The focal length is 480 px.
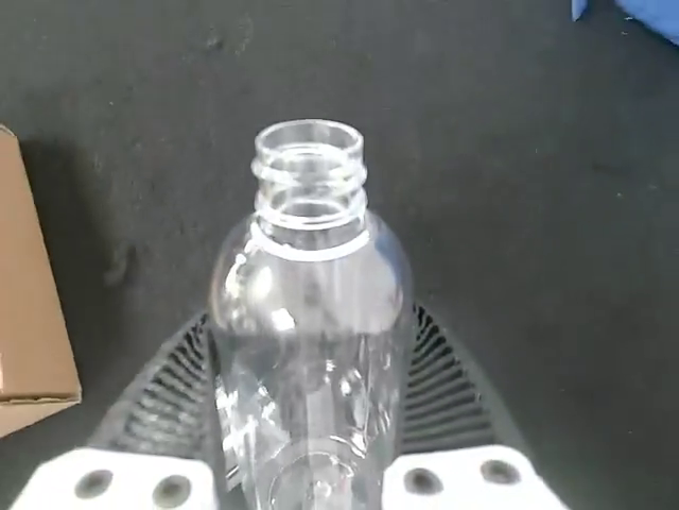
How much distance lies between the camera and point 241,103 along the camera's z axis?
0.252 m

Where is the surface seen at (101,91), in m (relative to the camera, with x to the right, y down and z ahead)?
(-0.129, -0.088, 0.269)

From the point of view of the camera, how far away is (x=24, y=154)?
0.871 feet

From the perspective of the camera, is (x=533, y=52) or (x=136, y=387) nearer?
(x=136, y=387)

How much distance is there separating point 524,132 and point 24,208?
0.248m

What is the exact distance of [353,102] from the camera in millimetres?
243

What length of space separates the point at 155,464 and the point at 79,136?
0.236 meters

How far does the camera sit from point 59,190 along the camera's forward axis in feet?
0.839

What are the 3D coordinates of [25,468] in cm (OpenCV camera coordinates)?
(-14.0, 9.9, 21.9)

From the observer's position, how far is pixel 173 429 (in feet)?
0.292

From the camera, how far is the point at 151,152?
0.830 feet

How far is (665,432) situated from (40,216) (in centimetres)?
30.2

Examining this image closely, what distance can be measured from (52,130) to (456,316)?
0.777 ft

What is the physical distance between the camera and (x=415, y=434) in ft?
0.286

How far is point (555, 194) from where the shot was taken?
216mm

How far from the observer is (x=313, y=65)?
0.252 metres

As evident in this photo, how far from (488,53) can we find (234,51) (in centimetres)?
13.2

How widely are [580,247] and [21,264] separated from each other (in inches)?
9.87

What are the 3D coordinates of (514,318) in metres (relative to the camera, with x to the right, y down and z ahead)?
(0.077, 0.028, 0.205)

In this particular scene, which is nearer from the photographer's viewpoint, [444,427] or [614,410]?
[444,427]

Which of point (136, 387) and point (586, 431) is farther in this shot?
point (586, 431)
